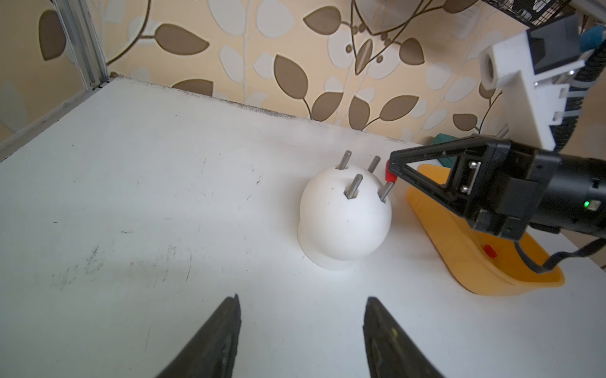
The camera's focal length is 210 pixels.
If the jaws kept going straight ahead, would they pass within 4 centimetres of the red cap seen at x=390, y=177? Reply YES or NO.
NO

